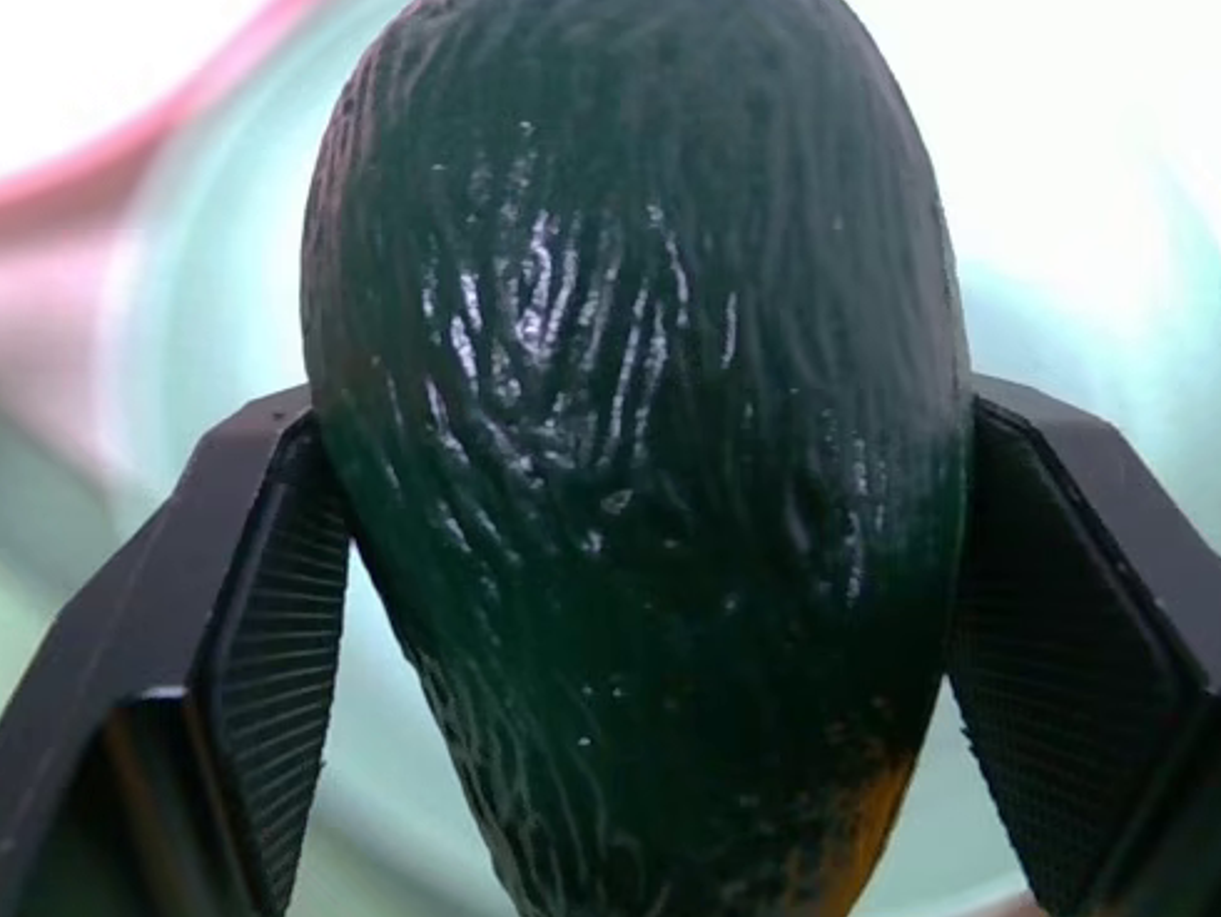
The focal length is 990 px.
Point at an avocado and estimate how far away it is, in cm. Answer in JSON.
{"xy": [636, 342], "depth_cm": 6.4}
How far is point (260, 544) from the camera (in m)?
0.069
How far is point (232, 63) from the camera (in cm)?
21.1
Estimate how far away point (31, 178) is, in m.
0.196
